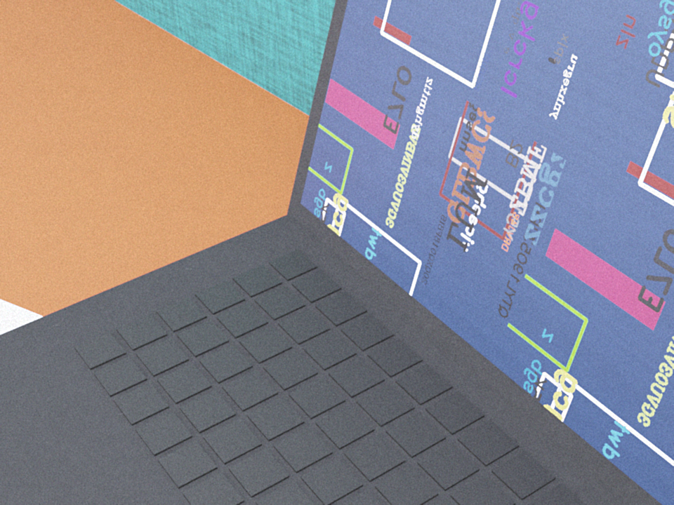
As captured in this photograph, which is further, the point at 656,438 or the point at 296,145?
the point at 296,145

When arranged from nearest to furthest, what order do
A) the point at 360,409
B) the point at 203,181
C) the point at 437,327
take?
the point at 360,409, the point at 437,327, the point at 203,181

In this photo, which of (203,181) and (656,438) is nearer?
(656,438)

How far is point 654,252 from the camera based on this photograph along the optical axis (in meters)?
0.347

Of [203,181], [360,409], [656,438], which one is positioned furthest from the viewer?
[203,181]

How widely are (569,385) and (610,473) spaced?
1.33 inches

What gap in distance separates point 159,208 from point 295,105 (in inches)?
4.71

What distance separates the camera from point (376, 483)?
378mm

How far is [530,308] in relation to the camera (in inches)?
15.50

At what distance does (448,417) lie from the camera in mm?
401

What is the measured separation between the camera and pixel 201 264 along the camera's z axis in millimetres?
482

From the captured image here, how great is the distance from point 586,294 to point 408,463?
0.290ft

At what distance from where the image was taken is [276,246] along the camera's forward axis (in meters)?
0.492

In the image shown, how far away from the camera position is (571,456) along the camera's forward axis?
15.16 inches

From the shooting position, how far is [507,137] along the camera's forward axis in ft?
1.291

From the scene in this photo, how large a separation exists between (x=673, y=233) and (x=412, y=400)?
0.123m

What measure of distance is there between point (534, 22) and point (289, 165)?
217mm

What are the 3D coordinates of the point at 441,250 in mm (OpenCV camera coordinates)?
(42, -1, 429)

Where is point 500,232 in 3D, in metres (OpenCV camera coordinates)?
(0.062, -0.008, 0.402)

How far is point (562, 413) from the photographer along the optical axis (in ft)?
1.269

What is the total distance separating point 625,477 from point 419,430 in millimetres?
76

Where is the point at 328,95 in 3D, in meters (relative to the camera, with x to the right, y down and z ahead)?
(-0.004, -0.071, 0.477)

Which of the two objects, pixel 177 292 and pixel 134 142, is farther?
pixel 134 142
